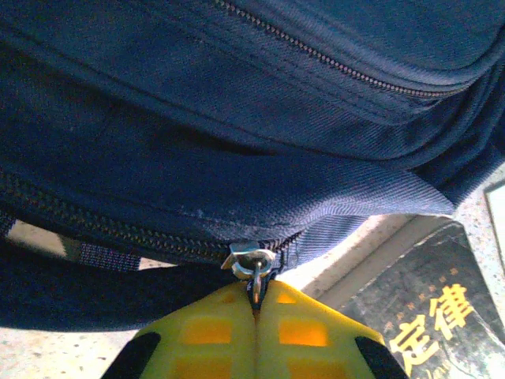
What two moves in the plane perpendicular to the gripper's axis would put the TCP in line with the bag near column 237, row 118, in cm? left 0.7 cm and up 4.9 cm
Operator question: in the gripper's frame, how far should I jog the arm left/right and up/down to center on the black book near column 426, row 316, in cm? right 9.3 cm and down 6.4 cm
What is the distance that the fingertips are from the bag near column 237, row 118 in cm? 5.7 cm
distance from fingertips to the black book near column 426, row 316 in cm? 12.3 cm
